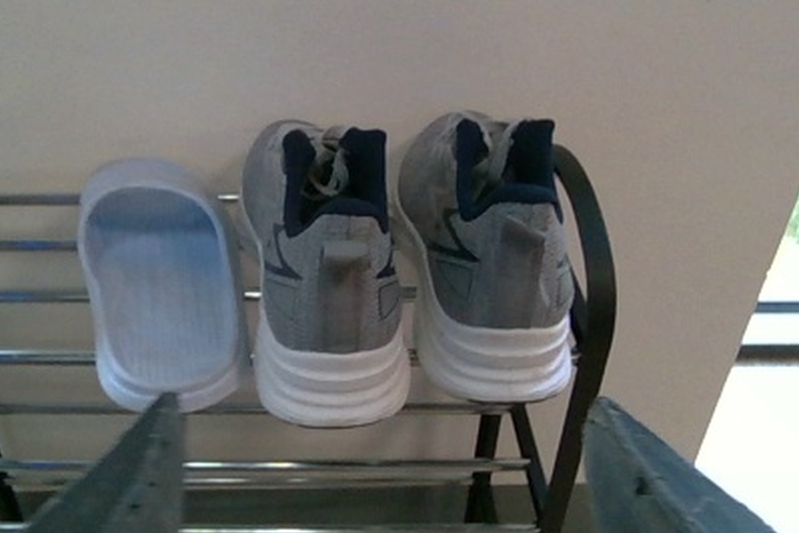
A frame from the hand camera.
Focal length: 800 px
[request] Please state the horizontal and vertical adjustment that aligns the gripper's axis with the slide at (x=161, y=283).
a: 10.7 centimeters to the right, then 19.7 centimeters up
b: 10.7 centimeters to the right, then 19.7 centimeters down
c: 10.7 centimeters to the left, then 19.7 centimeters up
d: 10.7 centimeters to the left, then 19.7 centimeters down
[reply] d
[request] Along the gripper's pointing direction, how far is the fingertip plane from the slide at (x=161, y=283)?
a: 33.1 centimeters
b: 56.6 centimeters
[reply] a
